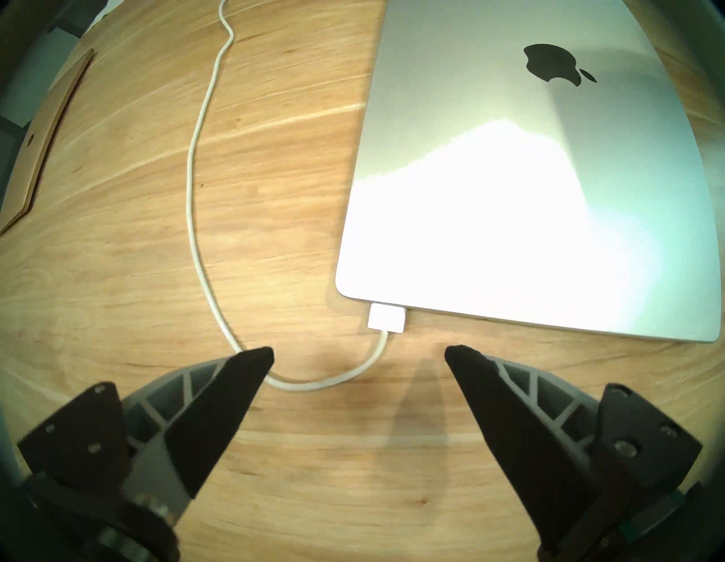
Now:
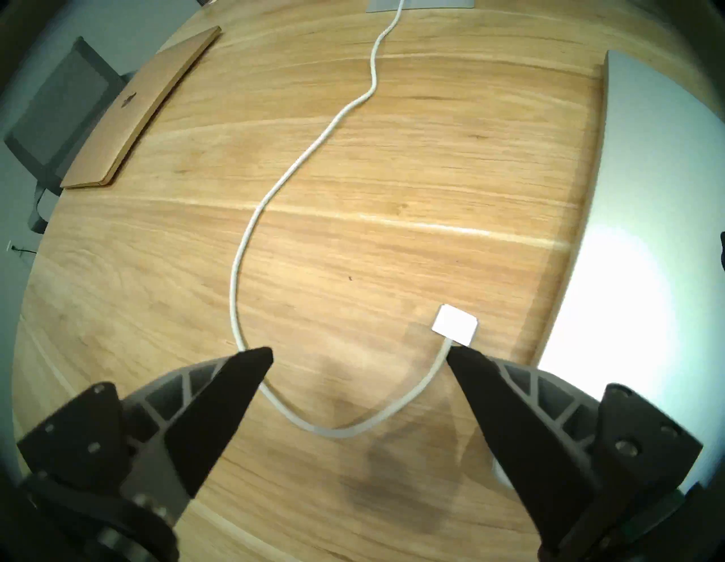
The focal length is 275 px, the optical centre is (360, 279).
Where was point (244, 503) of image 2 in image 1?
hidden
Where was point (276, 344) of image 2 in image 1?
[166, 258]
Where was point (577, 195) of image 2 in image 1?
[369, 66]
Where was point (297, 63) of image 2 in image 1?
[153, 51]
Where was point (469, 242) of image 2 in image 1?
[290, 128]
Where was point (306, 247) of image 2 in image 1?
[173, 179]
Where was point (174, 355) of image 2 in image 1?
[100, 306]
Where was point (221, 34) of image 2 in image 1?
[95, 54]
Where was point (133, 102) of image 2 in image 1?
[36, 137]
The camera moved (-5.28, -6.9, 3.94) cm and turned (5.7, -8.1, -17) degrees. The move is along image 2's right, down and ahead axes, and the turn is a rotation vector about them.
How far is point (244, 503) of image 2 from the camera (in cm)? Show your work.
In image 1: hidden, so can't triangulate
Estimated depth ≈ 13.3 cm
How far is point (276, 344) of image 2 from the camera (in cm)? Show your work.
In image 1: (166, 258)
Lens distortion: too large to triangulate
Estimated depth ≈ 15.9 cm
